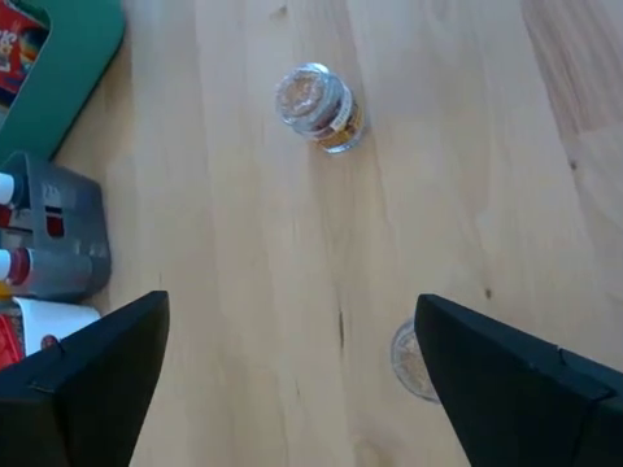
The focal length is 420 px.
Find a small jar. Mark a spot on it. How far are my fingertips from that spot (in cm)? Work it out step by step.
Where the fingertips would meet: pixel (290, 311), depth ≈ 11.0 cm
Small jar: pixel (318, 109), depth ≈ 24.1 cm
Forward = object depth − fingertip depth = 24.1 − 11.0 = 13.1 cm
Right of the fingertips ≈ 2.8 cm
Down from the fingertips ≈ -9.3 cm
Distance = √(forward² + right² + down²) = √(13.1² + 2.8² + (-9.3)²) = 16.3 cm
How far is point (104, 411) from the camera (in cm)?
7.2
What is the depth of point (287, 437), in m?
0.281
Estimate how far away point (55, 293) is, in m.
0.384
